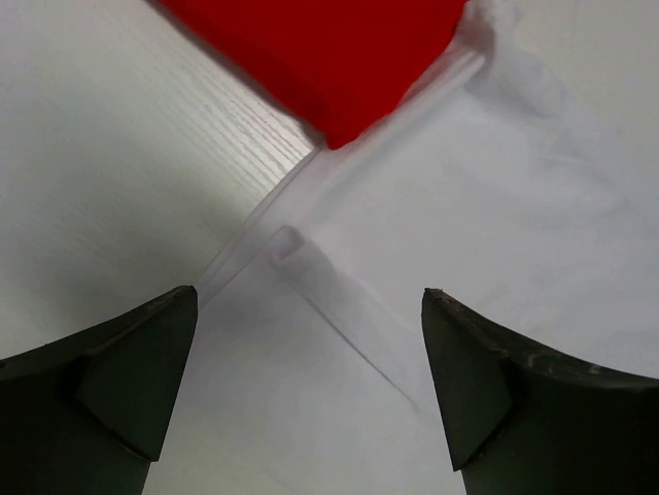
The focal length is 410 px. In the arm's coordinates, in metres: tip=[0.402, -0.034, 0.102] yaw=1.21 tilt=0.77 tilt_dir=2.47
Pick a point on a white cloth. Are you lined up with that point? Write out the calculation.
White cloth: pixel (490, 195)
Going straight down, the gripper lands at: (270, 257)
Gap right in the image ≈ 0.141 m
Gap up in the image ≈ 0.035 m
Image right, in the arm's axes = (cos(yaw), sin(yaw)) = (cos(1.21), sin(1.21)) = (0.353, 0.936)
Image up, in the arm's axes = (-sin(yaw), cos(yaw)) = (-0.936, 0.353)
Move = gap right · image right + gap up · image up = 0.141 · (0.353, 0.936) + 0.035 · (-0.936, 0.353) = (0.017, 0.144) m
Goal = tip + move = (0.402, -0.034) + (0.017, 0.144) = (0.419, 0.110) m
Length of the move = √(0.017² + 0.144²) = 0.145 m
Lined up (within 0.02 m)? 0.145 ≥ 0.02, so no
